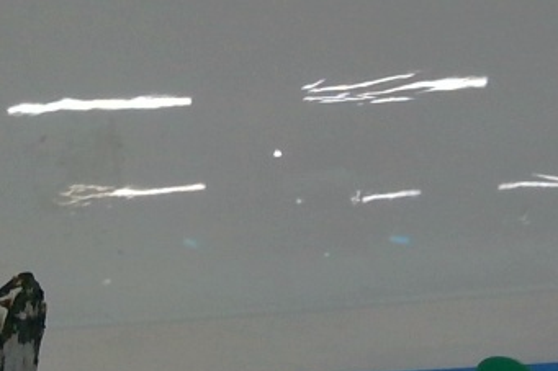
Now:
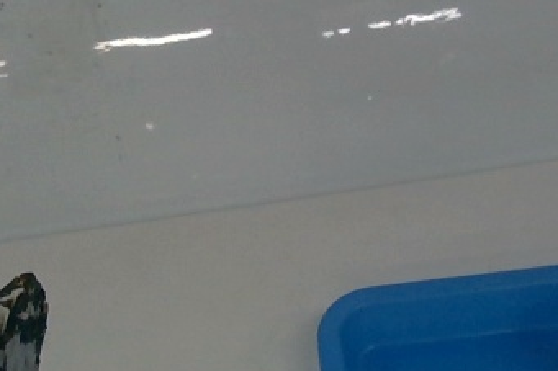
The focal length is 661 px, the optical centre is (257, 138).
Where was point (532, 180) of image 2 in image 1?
[451, 311]
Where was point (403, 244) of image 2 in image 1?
[346, 353]
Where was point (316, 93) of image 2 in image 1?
[284, 228]
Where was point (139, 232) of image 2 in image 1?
[129, 332]
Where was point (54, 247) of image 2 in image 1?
[55, 339]
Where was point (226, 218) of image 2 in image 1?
[202, 325]
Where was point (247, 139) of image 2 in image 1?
[226, 261]
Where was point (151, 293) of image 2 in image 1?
out of view
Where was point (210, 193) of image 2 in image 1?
[190, 304]
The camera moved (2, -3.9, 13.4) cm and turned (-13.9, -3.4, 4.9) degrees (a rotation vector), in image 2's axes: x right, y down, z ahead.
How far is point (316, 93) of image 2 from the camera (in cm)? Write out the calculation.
Match in image 1: (284, 228)
Lens distortion: small
With the camera's turn undone = (284, 228) rotated by (13.9, 3.4, -4.9) degrees = (324, 63)
Shift in y = 63 - 93 = -30 px
Pixels from centre = 63 - 138 = -75 px
Depth = (focal length × move down - pixels from centre × move ahead) / shift = (661 × (-3.9) - (-75) × 13.4) / (-30) = (-2577.9 - (-1005)) / (-30) = -1572.9 / (-30) = 52.4 cm
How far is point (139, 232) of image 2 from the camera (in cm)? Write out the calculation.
Match in image 1: (129, 332)
Lens distortion: small
With the camera's turn undone = (129, 332) rotated by (13.9, 3.4, -4.9) degrees = (183, 174)
Shift in y = 174 - 232 = -58 px
Pixels from centre = 174 - 138 = 36 px
Depth = (focal length × move down - pixels from centre × move ahead) / shift = (661 × (-3.9) - 36 × 13.4) / (-58) = (-2577.9 - 482.4) / (-58) = -3060.3 / (-58) = 52.8 cm
